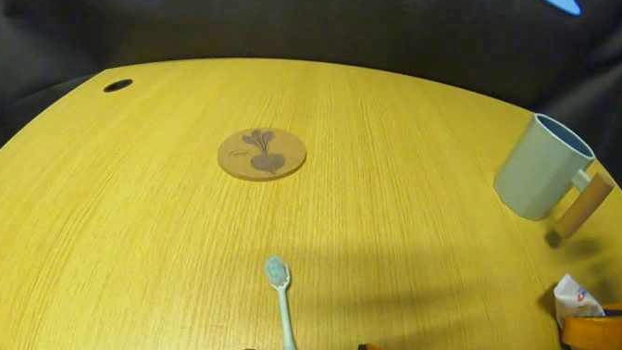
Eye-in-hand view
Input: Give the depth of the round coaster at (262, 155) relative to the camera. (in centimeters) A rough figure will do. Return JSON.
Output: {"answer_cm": 28}
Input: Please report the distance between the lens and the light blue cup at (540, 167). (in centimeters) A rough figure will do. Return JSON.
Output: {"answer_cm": 22}
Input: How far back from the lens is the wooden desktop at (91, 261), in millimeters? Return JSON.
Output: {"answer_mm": 165}
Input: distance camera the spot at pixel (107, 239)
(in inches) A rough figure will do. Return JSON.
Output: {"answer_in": 7}
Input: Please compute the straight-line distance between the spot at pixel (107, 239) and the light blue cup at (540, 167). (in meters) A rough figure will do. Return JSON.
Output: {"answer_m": 0.37}
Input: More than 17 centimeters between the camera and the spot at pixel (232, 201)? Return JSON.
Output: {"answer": true}
